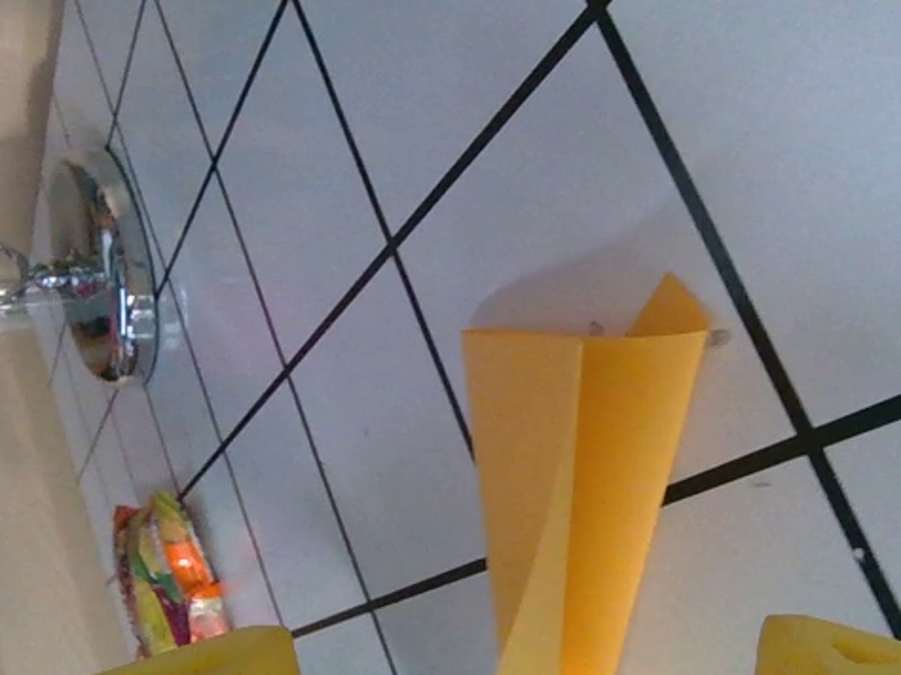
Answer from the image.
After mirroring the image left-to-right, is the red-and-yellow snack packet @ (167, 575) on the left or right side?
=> Right
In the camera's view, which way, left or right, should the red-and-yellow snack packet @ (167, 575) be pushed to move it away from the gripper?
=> Left
